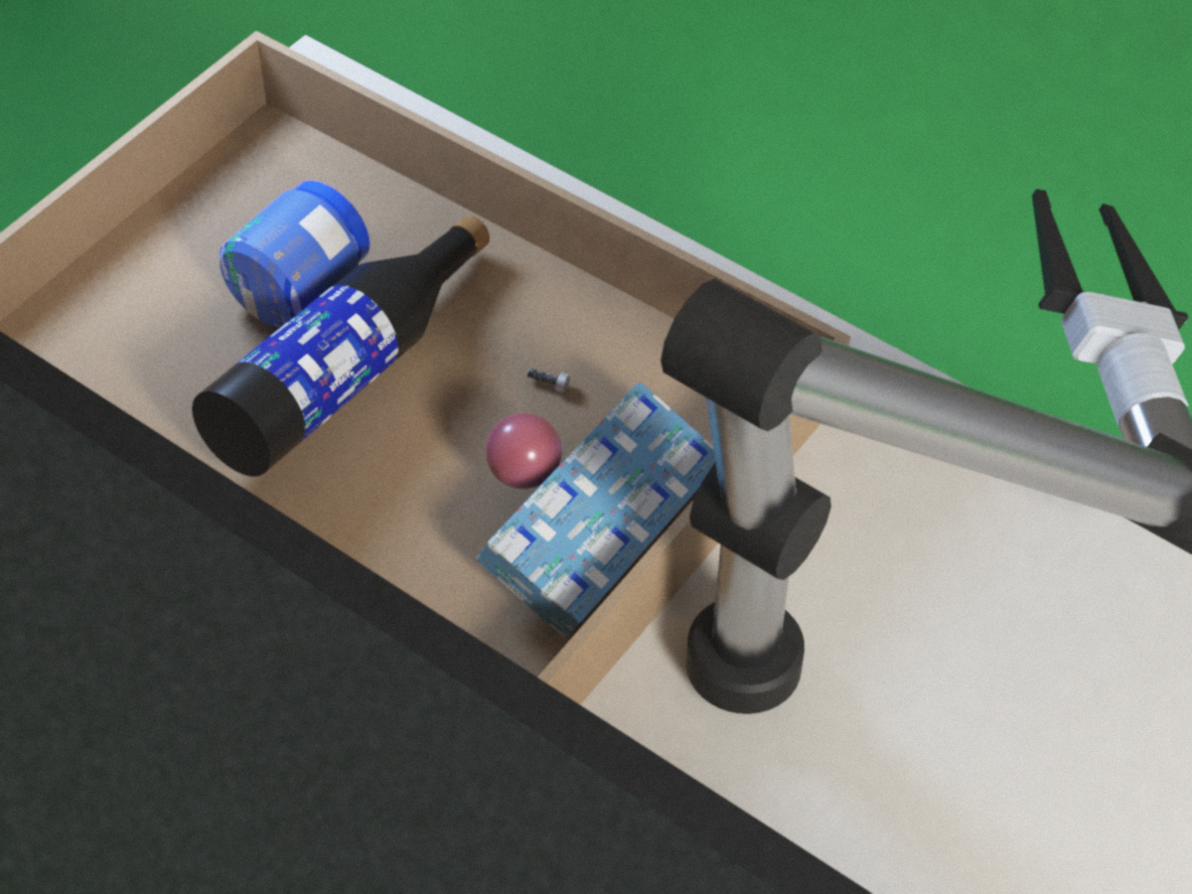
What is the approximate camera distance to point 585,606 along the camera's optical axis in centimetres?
151.9

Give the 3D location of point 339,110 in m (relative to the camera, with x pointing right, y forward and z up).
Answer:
(-0.220, 1.836, 0.288)

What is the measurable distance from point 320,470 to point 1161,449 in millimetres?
624

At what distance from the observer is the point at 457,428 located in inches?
65.50

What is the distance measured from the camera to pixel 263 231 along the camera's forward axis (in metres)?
1.678

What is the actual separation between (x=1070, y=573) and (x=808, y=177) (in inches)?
52.89

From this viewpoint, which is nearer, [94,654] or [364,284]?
[94,654]

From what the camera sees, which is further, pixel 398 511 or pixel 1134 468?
pixel 398 511

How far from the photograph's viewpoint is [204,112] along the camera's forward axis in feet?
5.998

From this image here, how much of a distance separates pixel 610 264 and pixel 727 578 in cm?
40.6

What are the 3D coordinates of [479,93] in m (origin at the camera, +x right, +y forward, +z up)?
(-0.160, 2.947, 0.485)

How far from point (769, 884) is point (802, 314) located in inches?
35.75

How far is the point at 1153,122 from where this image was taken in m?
2.920

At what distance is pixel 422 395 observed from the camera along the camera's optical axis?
168.5 centimetres

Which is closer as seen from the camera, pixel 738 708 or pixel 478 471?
pixel 738 708

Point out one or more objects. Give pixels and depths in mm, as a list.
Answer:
- bottle [328, 353]: 1605 mm
- bolt [550, 379]: 1683 mm

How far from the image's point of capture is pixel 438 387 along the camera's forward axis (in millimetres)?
1690

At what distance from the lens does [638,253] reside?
1711 millimetres
